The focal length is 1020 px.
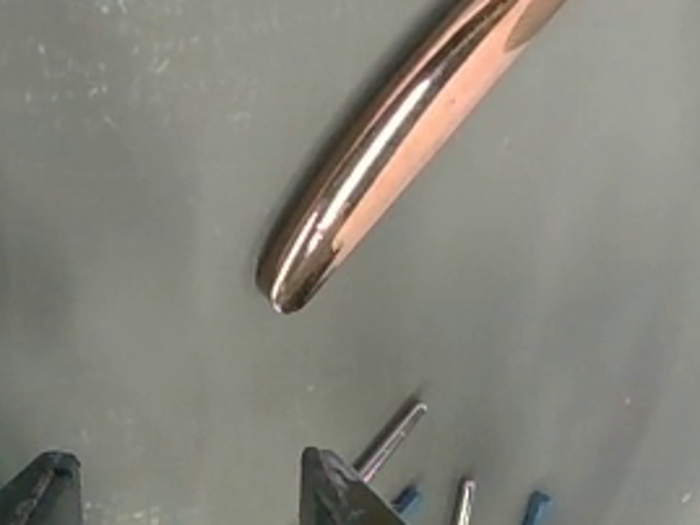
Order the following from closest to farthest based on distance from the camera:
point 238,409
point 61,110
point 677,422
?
point 61,110
point 238,409
point 677,422

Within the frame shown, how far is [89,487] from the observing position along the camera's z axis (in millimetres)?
189

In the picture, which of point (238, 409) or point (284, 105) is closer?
point (284, 105)

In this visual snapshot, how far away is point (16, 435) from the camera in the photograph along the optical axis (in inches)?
6.84

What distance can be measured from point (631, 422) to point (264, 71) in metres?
0.17

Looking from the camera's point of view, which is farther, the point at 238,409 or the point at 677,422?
the point at 677,422

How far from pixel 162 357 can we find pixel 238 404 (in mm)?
23

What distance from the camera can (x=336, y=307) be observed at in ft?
0.67

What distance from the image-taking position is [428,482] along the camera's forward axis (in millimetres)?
251

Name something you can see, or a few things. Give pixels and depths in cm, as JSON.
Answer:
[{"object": "bronze handle", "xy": [480, 16], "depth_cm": 18.7}]

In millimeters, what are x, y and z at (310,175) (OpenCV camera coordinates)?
(-8, -15, 186)

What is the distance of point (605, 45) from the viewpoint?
0.21 meters

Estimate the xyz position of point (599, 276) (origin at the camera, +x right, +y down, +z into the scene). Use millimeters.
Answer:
(57, 4, 250)

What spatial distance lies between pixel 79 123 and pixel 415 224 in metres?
0.08

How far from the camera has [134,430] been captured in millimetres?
189

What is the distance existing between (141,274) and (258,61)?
0.134 ft

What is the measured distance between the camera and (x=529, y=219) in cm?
22.5

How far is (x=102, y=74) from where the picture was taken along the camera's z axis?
0.504 feet
